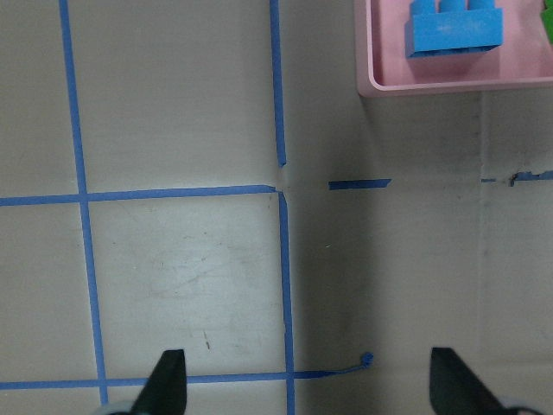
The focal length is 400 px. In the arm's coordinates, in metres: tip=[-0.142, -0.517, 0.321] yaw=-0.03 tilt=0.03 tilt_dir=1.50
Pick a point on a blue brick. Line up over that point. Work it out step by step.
Blue brick: pixel (458, 29)
Spot straight below the gripper: (290, 233)
Offset right in the image ≈ 0.181 m
Offset up in the image ≈ 0.224 m
Image right, in the arm's axes = (cos(yaw), sin(yaw)) = (cos(-0.03), sin(-0.03)) = (1.000, -0.030)
Image up, in the arm's axes = (-sin(yaw), cos(yaw)) = (0.030, 1.000)
Move = offset right · image right + offset up · image up = 0.181 · (1.000, -0.030) + 0.224 · (0.030, 1.000) = (0.188, 0.219) m
Goal = tip + move = (-0.142, -0.517) + (0.188, 0.219) = (0.046, -0.298) m
Length of the move = √(0.188² + 0.219²) = 0.289 m
Already lined up (within 0.02 m)? 0.289 ≥ 0.02, so no
